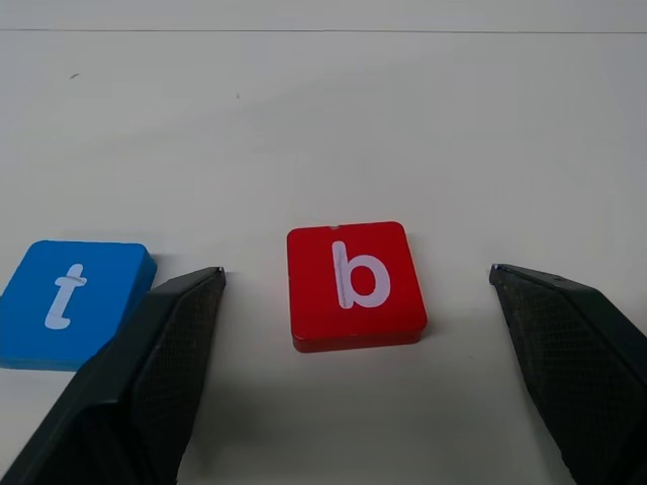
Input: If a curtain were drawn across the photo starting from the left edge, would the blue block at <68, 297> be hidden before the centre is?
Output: yes
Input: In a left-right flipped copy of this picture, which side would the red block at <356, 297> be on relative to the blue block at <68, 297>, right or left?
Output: left
